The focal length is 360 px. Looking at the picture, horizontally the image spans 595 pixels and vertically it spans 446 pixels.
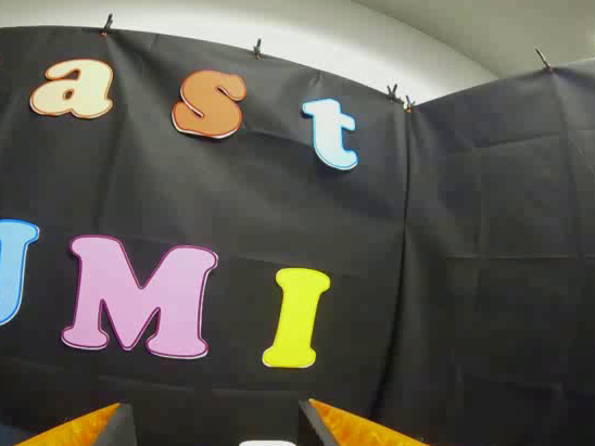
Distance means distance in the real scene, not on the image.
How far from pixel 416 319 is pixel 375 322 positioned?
5.39 inches

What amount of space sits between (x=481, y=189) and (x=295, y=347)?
77.7cm

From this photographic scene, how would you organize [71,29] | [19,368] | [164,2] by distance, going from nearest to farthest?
1. [19,368]
2. [71,29]
3. [164,2]

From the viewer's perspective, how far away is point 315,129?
108.4 cm

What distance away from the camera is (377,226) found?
43.14 inches

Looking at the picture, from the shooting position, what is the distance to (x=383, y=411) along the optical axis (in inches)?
38.19

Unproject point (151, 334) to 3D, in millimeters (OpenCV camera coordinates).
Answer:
(-342, 306, 757)

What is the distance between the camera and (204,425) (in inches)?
29.44

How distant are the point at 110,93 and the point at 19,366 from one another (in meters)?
0.873

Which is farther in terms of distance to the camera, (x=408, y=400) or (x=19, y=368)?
(x=408, y=400)

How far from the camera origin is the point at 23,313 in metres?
0.635

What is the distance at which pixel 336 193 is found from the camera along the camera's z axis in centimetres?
105.7

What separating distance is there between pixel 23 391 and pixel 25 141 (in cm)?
75.5

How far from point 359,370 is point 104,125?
1074mm

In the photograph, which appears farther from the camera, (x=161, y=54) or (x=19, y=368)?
(x=161, y=54)

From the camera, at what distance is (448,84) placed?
156.8 centimetres

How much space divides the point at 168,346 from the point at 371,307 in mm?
595

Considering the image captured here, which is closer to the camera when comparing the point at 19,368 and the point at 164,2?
the point at 19,368

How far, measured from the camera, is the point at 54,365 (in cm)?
63.8

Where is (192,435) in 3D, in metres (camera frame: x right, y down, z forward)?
(-0.242, 0.624, 0.728)

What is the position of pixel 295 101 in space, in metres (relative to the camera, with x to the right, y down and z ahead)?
(0.010, -0.445, 1.083)

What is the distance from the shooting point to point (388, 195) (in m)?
1.144

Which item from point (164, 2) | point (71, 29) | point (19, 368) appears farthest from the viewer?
point (164, 2)
